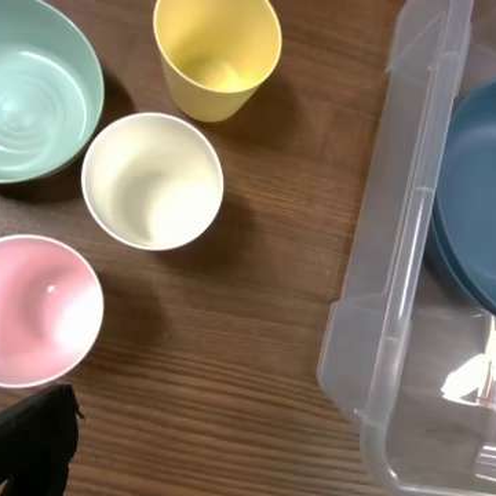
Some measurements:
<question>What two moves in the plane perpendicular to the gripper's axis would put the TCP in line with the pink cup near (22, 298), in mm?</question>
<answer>The alignment correction needed for the pink cup near (22, 298) in gripper coordinates is 181 mm left and 87 mm down.</answer>
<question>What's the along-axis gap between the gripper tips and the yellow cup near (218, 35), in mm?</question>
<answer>Looking down the gripper's axis, the fingertips are behind the yellow cup near (218, 35) by 286 mm.</answer>
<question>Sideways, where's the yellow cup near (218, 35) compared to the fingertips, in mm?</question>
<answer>The lateral offset of the yellow cup near (218, 35) from the gripper fingertips is 56 mm left.</answer>
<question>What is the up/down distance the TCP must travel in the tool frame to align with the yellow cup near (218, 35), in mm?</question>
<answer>In the eye-in-hand camera, the up/down gap between the gripper's aim and the yellow cup near (218, 35) is 70 mm up.</answer>
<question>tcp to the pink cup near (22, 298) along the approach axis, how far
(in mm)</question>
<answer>For the fingertips to be even with the pink cup near (22, 298), the arm must advance 179 mm.</answer>
